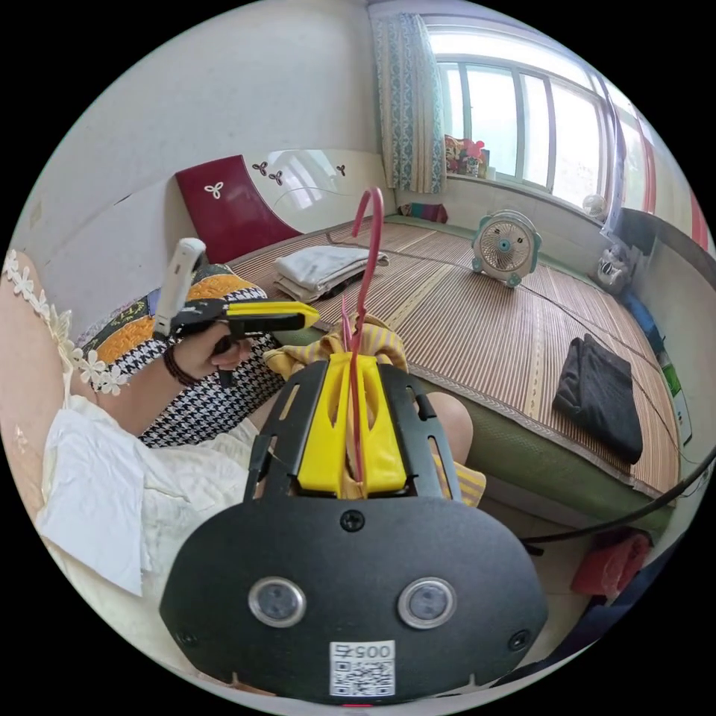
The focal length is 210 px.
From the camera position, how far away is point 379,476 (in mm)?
62

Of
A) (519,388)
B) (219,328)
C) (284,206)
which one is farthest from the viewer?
(284,206)

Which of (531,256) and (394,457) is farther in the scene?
(531,256)

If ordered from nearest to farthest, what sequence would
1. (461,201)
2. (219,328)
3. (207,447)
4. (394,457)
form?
(394,457) < (219,328) < (207,447) < (461,201)

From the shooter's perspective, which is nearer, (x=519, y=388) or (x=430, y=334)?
(x=519, y=388)

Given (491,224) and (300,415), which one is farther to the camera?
(491,224)

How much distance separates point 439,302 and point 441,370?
11.61 inches

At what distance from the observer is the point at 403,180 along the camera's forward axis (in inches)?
56.68

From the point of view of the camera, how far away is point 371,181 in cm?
136.6

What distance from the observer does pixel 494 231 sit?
2.265 ft

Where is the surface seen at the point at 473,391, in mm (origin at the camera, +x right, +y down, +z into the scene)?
(254, 66, 427)

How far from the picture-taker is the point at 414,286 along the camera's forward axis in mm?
728

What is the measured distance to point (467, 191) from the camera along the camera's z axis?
1.299 m

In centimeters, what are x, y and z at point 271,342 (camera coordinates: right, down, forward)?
(-30.3, -6.6, 67.1)

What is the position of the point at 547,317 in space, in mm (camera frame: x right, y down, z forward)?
(704, -169, 594)

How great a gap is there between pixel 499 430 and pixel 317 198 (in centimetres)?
144.5

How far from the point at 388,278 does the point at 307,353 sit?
1.828 ft

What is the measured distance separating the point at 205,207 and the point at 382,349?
102.3cm

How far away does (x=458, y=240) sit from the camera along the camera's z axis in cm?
122.6

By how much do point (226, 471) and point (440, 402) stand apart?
13.59 inches

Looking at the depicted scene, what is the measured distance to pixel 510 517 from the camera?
0.572m

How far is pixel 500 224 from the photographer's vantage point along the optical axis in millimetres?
665

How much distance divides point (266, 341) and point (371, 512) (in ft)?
2.259
